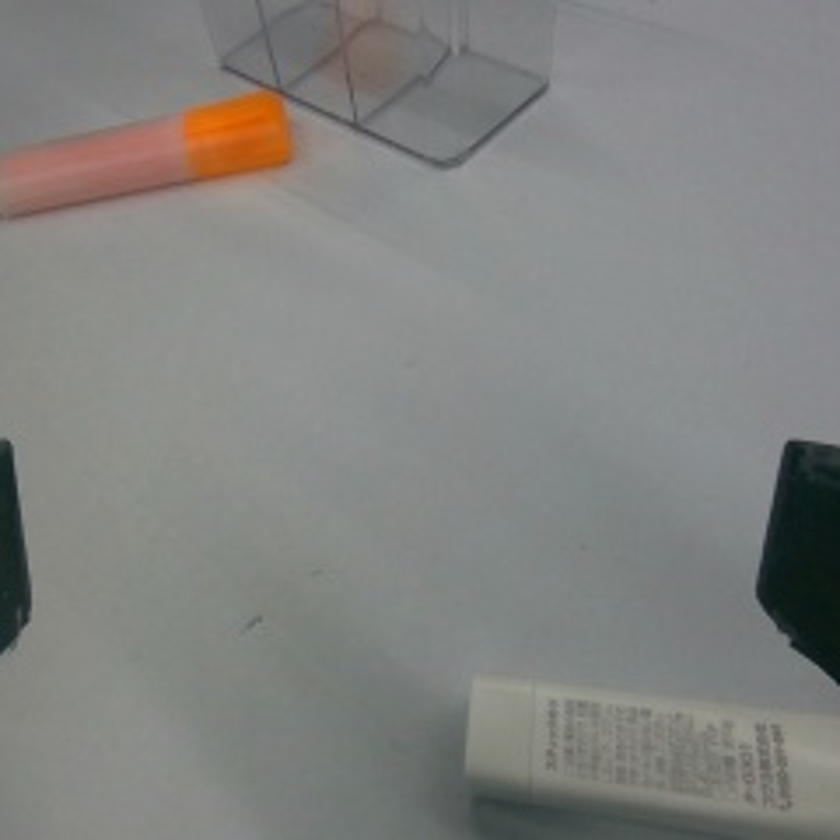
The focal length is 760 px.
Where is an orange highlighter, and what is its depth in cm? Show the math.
Position in the image: (225, 138)
Edge pixels: (129, 129), (140, 187)
Span in pixels = √((140 - 129)² + (187 - 129)²) = 59 px
Physical span ≈ 2.1 cm
Depth = focal length · physical span / span in pixels = 760 · 2.1 / 59 = 27.1 cm
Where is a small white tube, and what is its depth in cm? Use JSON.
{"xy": [729, 771], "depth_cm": 12.4}
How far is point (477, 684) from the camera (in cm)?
14.1
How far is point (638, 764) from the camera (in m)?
0.128
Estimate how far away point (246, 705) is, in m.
0.167
